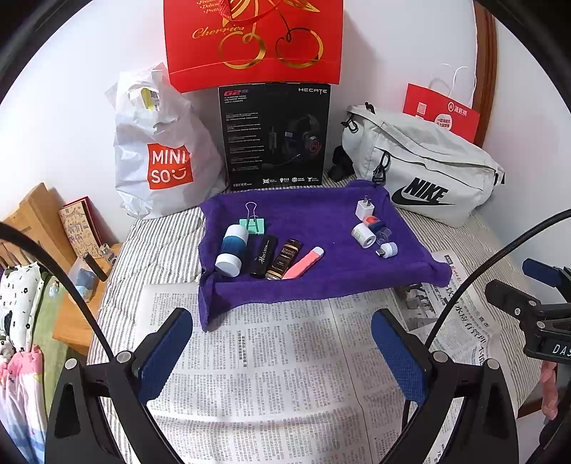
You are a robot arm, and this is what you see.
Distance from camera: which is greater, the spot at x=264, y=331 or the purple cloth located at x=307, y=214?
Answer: purple cloth located at x=307, y=214
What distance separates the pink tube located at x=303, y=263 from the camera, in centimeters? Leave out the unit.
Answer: 30.5
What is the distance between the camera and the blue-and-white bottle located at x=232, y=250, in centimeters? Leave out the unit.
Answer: 29.6
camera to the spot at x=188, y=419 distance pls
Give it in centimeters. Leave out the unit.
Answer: 16.8
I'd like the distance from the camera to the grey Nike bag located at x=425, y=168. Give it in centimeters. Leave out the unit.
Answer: 34.9
